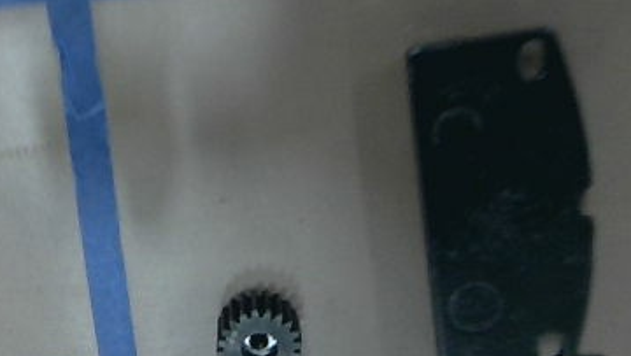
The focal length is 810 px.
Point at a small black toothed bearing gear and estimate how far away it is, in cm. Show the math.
Pixel: (258, 325)
Edges: (218, 337), (300, 337)
Apparent span = 300 - 218 = 82 px
Real span ≈ 2.1 cm
Depth = focal length * real span / apparent span = 810 * 2.1 / 82 = 20.7 cm
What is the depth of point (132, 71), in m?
0.194
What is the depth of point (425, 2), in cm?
19.2
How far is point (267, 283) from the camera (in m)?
0.209
